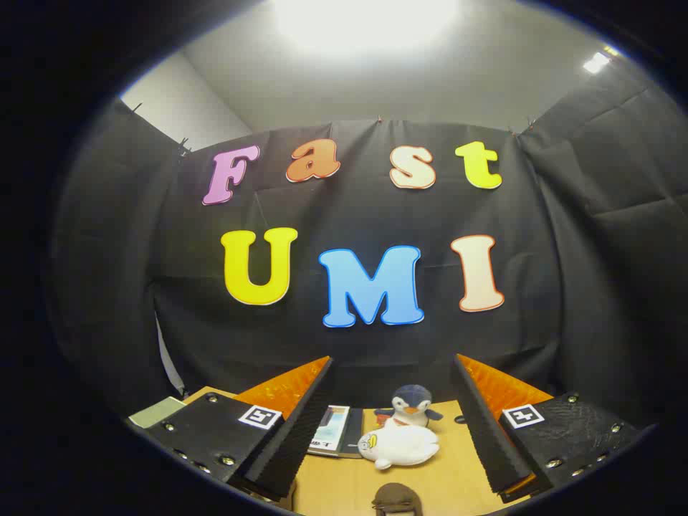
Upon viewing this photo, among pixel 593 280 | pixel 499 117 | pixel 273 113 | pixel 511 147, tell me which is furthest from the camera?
pixel 273 113

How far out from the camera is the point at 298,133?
3.288ft

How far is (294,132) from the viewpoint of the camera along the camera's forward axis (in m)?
1.011

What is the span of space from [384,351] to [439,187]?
2.297 feet

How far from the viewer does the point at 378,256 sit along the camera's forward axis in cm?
78.2

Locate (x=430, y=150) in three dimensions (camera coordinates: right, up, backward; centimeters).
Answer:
(32.6, 51.2, -82.4)

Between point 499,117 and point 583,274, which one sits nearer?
point 583,274

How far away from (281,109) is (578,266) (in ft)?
9.425

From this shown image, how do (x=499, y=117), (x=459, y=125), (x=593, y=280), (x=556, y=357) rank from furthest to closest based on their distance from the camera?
1. (x=499, y=117)
2. (x=459, y=125)
3. (x=556, y=357)
4. (x=593, y=280)

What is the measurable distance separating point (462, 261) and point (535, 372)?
1.804 ft

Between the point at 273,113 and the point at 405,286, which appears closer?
the point at 405,286

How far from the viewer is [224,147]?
109.5cm

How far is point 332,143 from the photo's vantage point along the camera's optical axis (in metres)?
0.940

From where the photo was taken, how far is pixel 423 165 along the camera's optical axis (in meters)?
0.815

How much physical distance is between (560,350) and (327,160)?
1.237 meters

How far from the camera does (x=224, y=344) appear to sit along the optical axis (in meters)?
0.825

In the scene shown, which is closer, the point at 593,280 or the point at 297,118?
the point at 593,280

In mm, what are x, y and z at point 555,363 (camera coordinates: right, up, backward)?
(708, -431, -483)

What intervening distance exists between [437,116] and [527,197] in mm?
1698

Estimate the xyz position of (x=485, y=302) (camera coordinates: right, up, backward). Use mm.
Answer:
(454, -166, -652)

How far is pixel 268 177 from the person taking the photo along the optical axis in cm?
96.2

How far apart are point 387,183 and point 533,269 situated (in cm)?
64.7

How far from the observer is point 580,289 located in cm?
44.5
